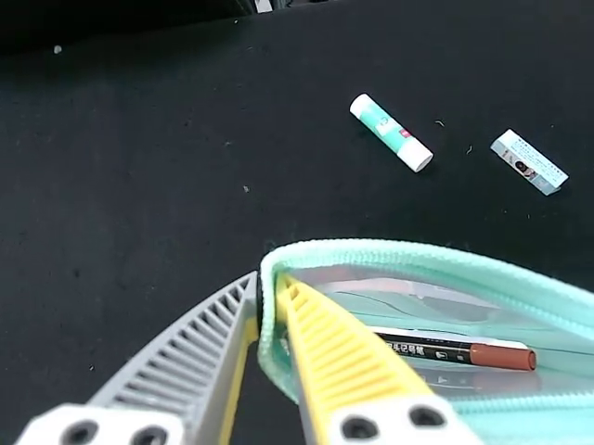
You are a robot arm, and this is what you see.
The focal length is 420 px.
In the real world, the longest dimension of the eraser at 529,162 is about 5 cm.
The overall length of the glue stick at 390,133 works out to 7 cm.
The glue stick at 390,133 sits 30 cm from the camera.
